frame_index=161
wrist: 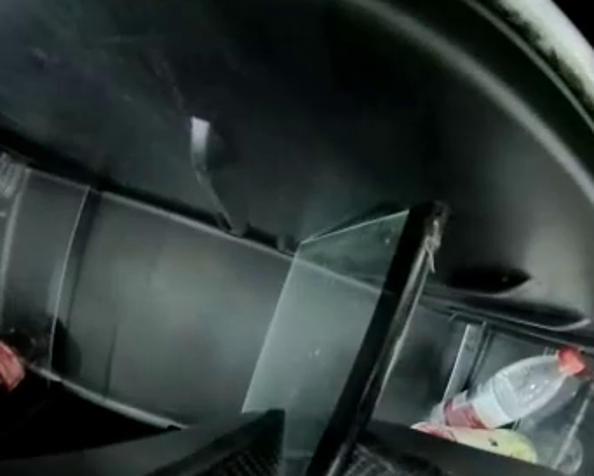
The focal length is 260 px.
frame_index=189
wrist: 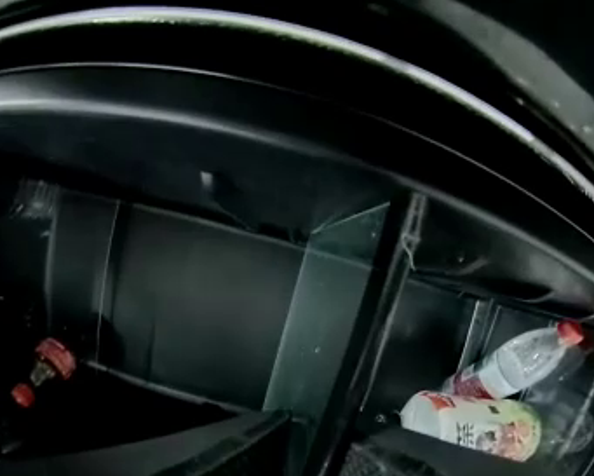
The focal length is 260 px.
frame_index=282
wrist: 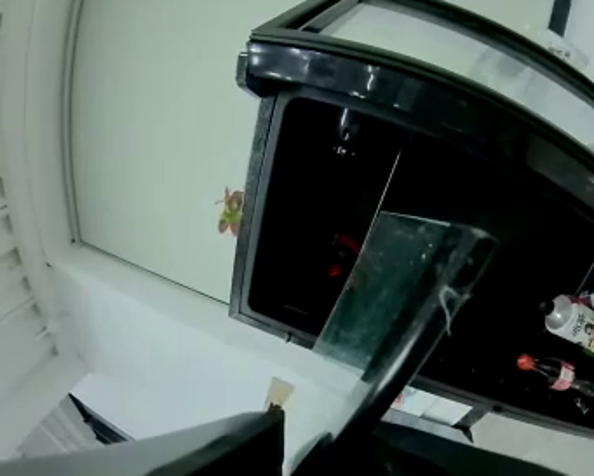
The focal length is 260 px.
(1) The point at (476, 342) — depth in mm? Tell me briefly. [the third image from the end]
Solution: Roughly 351mm.
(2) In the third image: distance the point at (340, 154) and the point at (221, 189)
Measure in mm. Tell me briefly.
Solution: About 837mm.
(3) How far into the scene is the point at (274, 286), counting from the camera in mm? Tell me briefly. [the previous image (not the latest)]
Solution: About 372mm from the camera.
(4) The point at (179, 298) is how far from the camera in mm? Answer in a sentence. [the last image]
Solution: The point at (179, 298) sits about 1321mm away.
